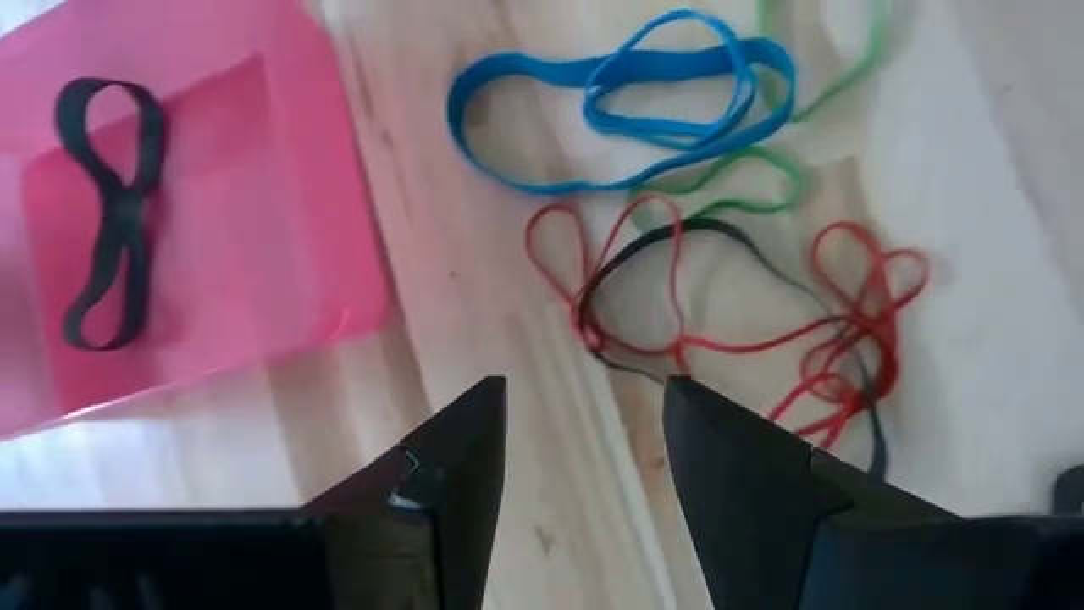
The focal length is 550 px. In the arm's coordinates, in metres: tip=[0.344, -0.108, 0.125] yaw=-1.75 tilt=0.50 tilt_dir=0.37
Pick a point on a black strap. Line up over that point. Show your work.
Black strap: pixel (122, 238)
Spot straight below the gripper: (656, 375)
Gap right in the picture: about -0.296 m
Gap up in the picture: about 0.075 m
Picture right, in the arm's axes = (cos(yaw), sin(yaw)) = (cos(-1.75), sin(-1.75)) = (-0.178, -0.984)
Picture up, in the arm's axes = (-sin(yaw), cos(yaw)) = (0.984, -0.178)
Move = gap right * picture right + gap up * picture up = -0.296 * (-0.178, -0.984) + 0.075 * (0.984, -0.178) = (0.126, 0.278) m
New position = tip + move = (0.344, -0.108) + (0.126, 0.278) = (0.470, 0.170) m
Length of the move = sqrt(0.126^2 + 0.278^2) = 0.305 m
Lined up already (within 0.02 m)? 0.305 >= 0.02, so no
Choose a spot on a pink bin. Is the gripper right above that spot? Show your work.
Pink bin: pixel (268, 273)
Spot straight below the gripper: (656, 375)
Gap right in the picture: about -0.203 m
Gap up in the picture: about 0.053 m
Picture right, in the arm's axes = (cos(yaw), sin(yaw)) = (cos(-1.75), sin(-1.75)) = (-0.178, -0.984)
Picture up, in the arm's axes = (-sin(yaw), cos(yaw)) = (0.984, -0.178)
Move = gap right * picture right + gap up * picture up = -0.203 * (-0.178, -0.984) + 0.053 * (0.984, -0.178) = (0.088, 0.190) m
New position = tip + move = (0.344, -0.108) + (0.088, 0.190) = (0.432, 0.082) m
Length of the move = sqrt(0.088^2 + 0.190^2) = 0.209 m
Lined up (within 0.02 m)? 0.209 >= 0.02, so no
